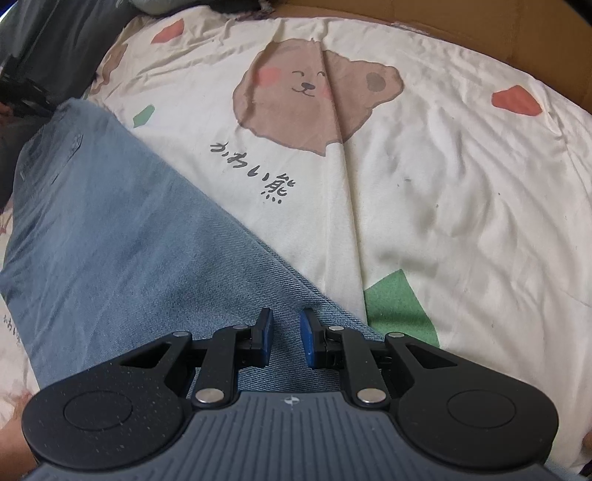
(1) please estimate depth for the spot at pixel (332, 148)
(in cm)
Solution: 19.9 cm
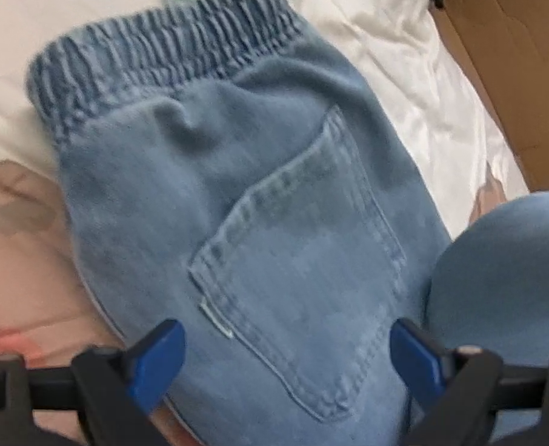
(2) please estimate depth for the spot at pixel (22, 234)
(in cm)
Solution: 18.0 cm
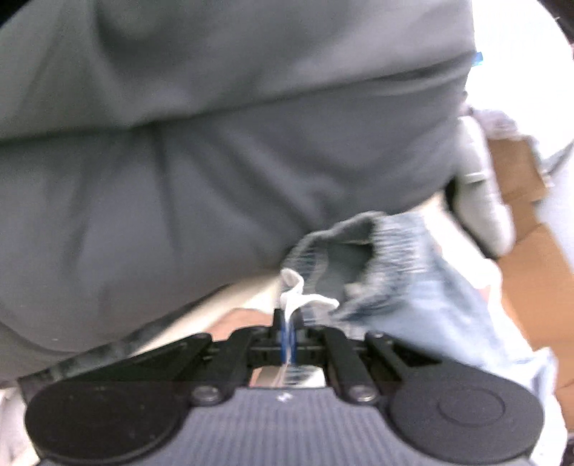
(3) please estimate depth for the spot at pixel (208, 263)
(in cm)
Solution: 18.8 cm
